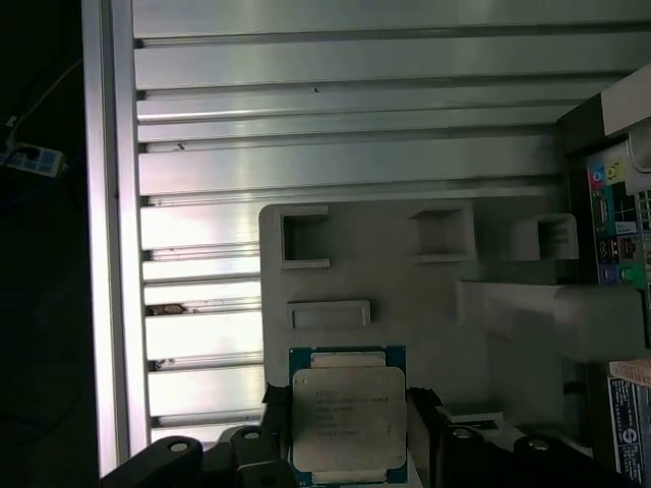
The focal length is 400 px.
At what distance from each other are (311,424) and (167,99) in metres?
0.260

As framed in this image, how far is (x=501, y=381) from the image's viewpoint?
0.292 meters

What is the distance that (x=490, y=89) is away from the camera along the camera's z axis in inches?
12.16

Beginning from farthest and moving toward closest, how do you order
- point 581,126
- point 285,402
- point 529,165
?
point 529,165 > point 581,126 > point 285,402

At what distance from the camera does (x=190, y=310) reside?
11.55 inches

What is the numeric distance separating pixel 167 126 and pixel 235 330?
15.9 centimetres

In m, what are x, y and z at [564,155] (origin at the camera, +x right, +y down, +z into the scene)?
(0.177, -0.070, 0.295)

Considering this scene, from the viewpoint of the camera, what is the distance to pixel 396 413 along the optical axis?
15.0 cm

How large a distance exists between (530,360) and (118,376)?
0.299 m

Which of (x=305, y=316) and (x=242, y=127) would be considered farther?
(x=242, y=127)

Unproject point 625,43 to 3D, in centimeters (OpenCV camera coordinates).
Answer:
(23.7, -16.3, 31.4)

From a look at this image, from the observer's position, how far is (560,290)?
167 millimetres

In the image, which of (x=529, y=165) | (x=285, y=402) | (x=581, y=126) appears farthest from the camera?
(x=529, y=165)

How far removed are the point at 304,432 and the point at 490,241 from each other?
0.209 meters

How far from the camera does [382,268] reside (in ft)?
0.955

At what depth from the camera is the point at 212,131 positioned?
0.981ft

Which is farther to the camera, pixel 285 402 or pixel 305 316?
pixel 305 316

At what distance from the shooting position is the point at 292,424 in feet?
0.488

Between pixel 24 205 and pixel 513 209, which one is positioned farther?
pixel 24 205

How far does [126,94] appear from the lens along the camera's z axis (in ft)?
0.974

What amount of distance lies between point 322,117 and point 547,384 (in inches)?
10.18

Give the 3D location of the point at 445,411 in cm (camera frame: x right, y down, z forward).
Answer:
(4.0, 5.4, 13.3)

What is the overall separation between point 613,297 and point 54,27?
144.7 centimetres
